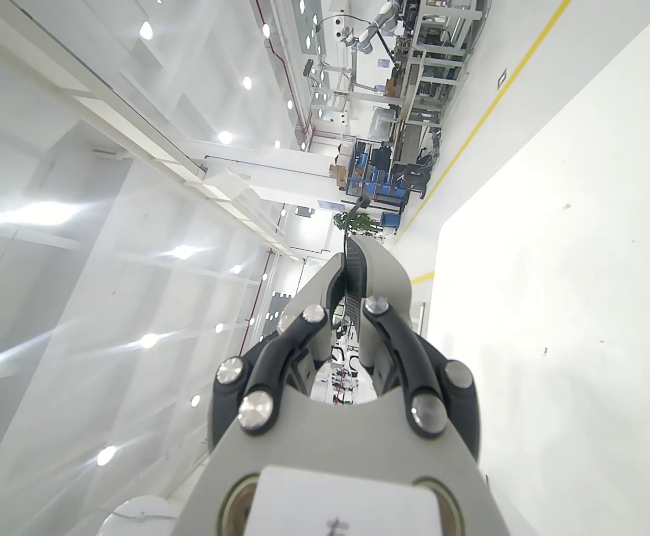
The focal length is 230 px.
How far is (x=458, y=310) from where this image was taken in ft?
1.886

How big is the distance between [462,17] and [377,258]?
13.301 ft

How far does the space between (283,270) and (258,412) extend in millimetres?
8929

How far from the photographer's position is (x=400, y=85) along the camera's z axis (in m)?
3.860

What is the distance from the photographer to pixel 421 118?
3.994 metres

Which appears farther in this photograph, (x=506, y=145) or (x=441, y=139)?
(x=441, y=139)

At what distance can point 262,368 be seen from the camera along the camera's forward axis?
69 mm

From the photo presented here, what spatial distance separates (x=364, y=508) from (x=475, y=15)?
411.0cm

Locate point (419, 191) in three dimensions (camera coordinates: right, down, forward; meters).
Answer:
(1.365, -1.078, 4.104)

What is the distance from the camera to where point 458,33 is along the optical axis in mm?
2933

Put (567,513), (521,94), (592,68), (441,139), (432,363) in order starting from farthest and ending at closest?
1. (441,139)
2. (521,94)
3. (592,68)
4. (567,513)
5. (432,363)

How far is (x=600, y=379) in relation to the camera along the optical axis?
0.239 m

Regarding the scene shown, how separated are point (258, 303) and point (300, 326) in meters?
9.001

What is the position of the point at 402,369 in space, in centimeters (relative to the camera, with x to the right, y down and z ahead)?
(1.8, 3.7, 7.0)

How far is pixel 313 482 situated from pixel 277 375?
0.027 metres

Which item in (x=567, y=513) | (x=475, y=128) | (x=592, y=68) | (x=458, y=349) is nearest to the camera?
(x=567, y=513)

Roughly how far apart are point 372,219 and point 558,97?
4.766m

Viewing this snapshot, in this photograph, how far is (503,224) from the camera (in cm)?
46.2

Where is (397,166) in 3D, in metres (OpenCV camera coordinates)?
(1.042, -1.663, 4.458)

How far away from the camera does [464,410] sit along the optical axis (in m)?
0.063

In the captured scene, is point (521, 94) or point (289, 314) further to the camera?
point (521, 94)

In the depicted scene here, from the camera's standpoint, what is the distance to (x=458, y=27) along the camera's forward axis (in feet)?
9.484
